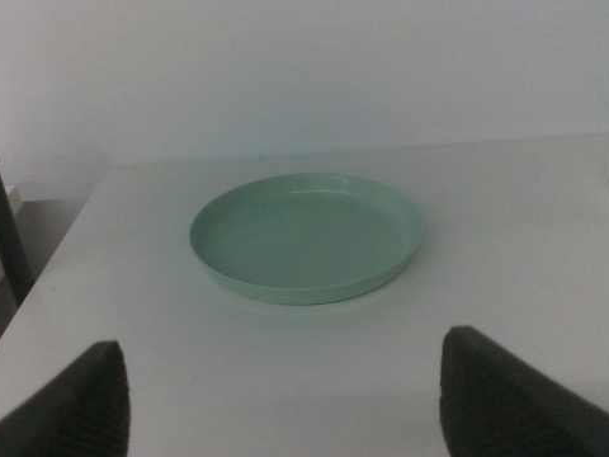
**Question:** Looking down the gripper's axis, how far ahead of the tips is the mint green bowl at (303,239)? No need to be exact.
**Answer:** about 35 cm

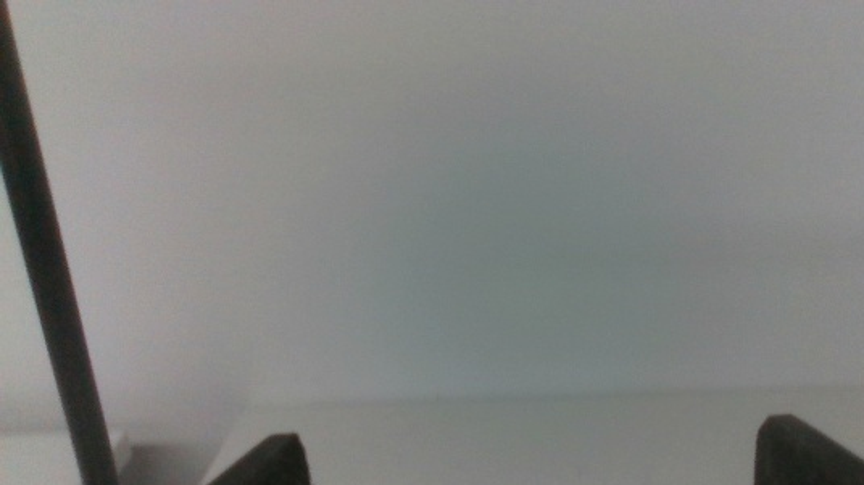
**Question:** Looking down the gripper's axis, how far ahead of the tips is the dark post? No need to be exact.
**Answer:** about 27 cm

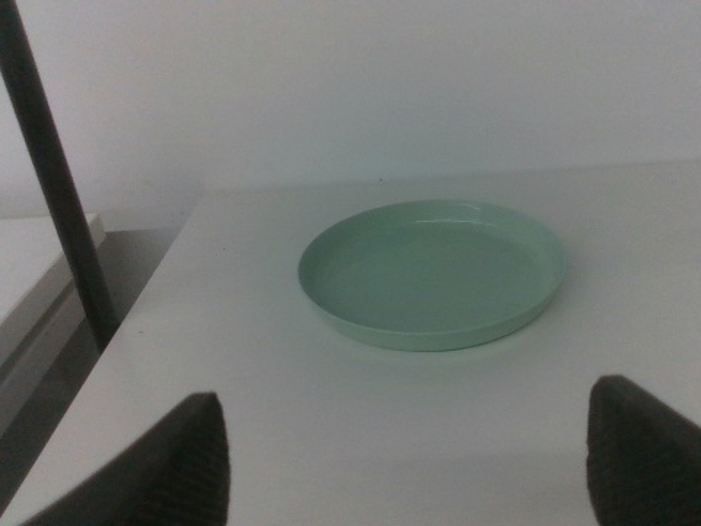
**Question:** Looking down the gripper's axis, how far ahead of the tips is the mint green bowl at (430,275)? No need to be exact.
**Answer:** about 35 cm

